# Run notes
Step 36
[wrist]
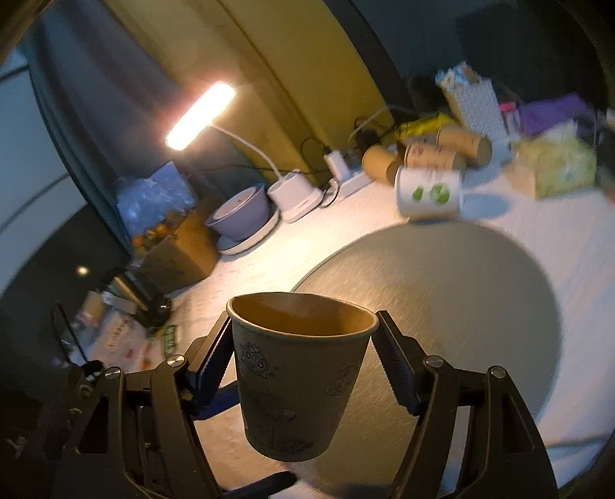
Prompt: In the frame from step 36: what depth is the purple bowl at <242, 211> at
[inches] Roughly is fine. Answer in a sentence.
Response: The range from the camera to the purple bowl at <242, 211> is 19 inches.

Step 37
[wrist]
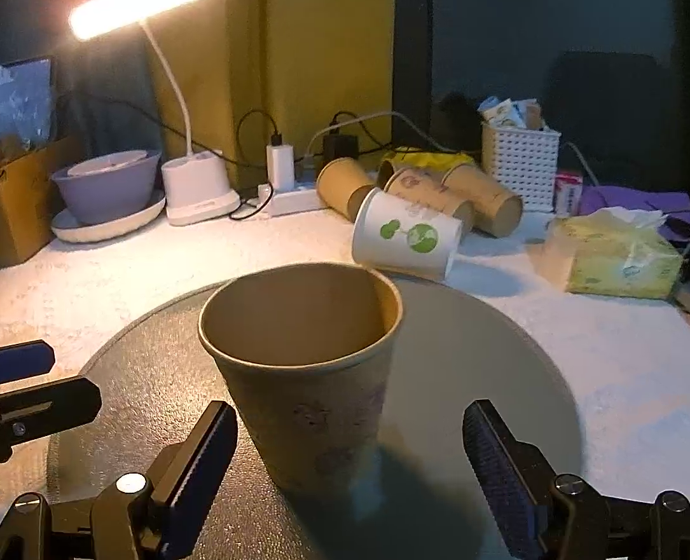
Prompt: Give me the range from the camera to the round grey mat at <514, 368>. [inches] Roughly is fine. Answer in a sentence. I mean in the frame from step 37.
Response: The distance between the camera and the round grey mat at <514, 368> comes out to 9 inches.

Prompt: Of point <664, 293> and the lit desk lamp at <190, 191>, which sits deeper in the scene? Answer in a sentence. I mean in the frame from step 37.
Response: From the camera's viewpoint, the farther of point <664, 293> and the lit desk lamp at <190, 191> is the lit desk lamp at <190, 191>.

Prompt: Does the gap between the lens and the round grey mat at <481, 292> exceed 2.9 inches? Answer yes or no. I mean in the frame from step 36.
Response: yes

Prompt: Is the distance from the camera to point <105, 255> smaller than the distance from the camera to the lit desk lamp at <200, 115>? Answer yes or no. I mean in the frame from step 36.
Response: no

